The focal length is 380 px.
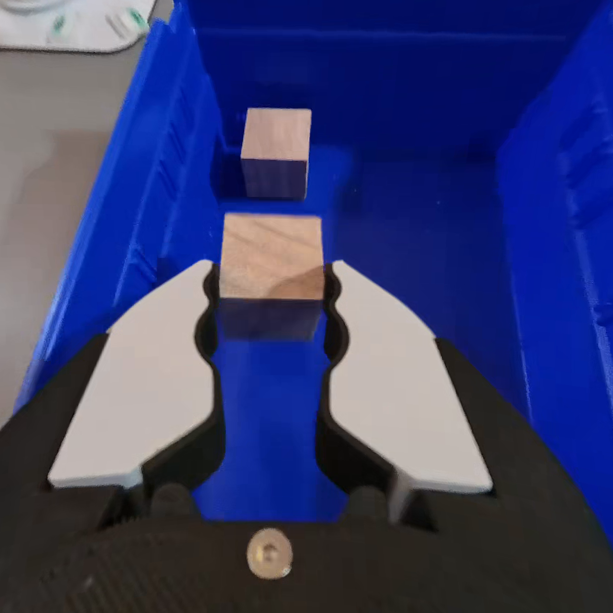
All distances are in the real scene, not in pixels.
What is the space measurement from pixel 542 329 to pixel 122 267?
203 mm

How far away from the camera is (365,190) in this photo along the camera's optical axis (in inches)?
10.04

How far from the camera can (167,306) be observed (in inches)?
3.97

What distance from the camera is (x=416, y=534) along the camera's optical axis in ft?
0.18

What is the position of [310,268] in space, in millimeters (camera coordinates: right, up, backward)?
(0, 14, -133)

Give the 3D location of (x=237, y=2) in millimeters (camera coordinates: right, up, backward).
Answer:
(-36, 155, -185)

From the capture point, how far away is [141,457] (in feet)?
0.21

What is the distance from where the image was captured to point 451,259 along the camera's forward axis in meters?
0.24

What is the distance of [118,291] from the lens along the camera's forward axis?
0.14 m

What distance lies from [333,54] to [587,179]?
0.14 meters

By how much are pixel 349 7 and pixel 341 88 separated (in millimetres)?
44

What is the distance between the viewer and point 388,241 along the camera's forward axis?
0.796 ft

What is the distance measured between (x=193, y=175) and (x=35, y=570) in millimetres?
192

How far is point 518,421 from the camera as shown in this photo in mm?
80

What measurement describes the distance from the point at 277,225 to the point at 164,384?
0.256 ft

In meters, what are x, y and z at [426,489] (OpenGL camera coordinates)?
(0.019, -0.030, -0.067)

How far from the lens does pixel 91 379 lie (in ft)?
0.26
